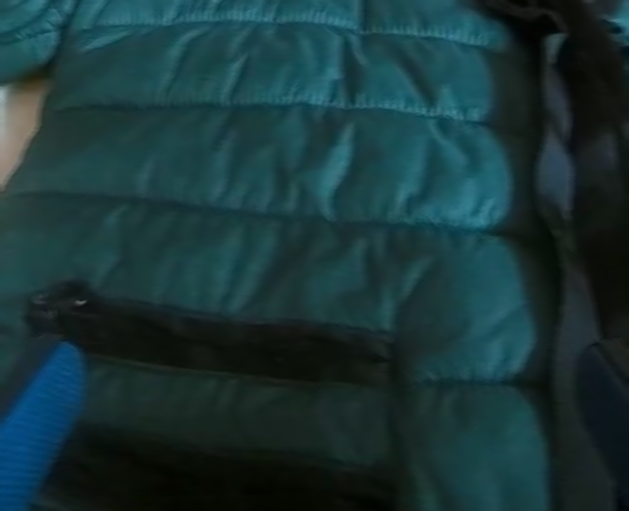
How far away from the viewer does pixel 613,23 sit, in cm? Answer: 24.5 cm
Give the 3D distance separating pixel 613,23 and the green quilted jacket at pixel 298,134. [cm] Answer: 17.1 cm
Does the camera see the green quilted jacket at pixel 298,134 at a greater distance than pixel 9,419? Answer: yes
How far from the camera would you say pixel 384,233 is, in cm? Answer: 18.2 cm
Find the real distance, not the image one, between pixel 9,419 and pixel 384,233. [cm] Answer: 12.6 cm
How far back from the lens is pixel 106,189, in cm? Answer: 19.5 cm
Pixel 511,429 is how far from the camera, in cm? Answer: 14.7 cm
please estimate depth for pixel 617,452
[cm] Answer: 8.9 cm
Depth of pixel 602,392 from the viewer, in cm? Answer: 9.6 cm
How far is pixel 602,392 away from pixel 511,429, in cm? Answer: 5.6 cm
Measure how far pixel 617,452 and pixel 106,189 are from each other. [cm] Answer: 17.3 cm
